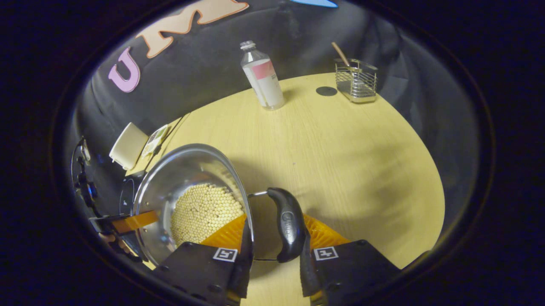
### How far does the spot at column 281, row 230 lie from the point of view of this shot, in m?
About 0.087 m from the camera.

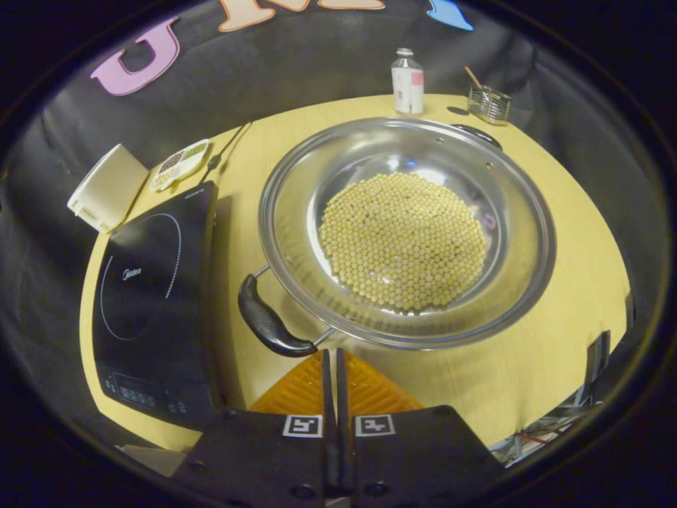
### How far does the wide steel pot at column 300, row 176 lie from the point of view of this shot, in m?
About 0.244 m from the camera.

